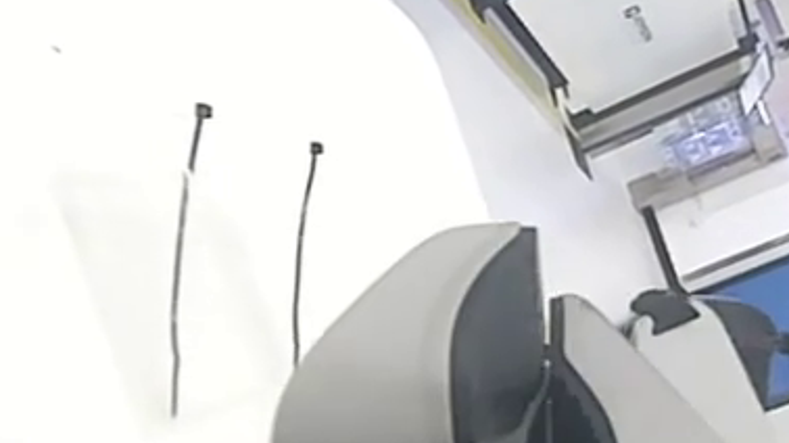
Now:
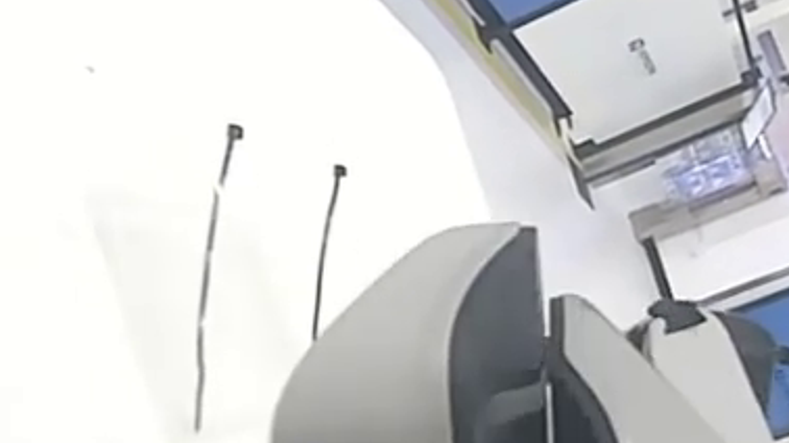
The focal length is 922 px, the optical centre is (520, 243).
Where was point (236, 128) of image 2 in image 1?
[205, 106]
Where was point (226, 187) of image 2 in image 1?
[196, 168]
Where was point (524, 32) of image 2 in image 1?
[518, 1]
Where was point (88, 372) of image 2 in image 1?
[61, 359]
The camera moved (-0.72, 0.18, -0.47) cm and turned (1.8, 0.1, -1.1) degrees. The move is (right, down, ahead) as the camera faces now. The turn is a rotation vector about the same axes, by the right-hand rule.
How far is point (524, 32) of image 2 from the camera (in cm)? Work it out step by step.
Match in image 1: (518, 1)
Lens distortion: small
With the camera's turn undone = (518, 1) rotated by (-1.8, -0.1, 1.1) degrees = (521, 32)
Parallax in x = 521 - 524 = -3 px, too small to triangulate
Depth by eye ≈ 269.4 cm
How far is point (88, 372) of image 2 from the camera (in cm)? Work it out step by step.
Match in image 1: (61, 359)
Lens distortion: small
With the camera's turn undone = (61, 359) rotated by (-1.8, -0.1, 1.1) degrees = (55, 380)
Parallax in x = 55 - 88 = -33 px
Pixels from centre = 55 - 520 = -465 px
Depth = (focal length × move right - pixels from centre × move ahead) / parallax = (922 × (-0.72) - (-465) × (-0.47)) / (-33) = (-663.84 - 218.55) / (-33) = -882.39 / (-33) = 26.7 cm
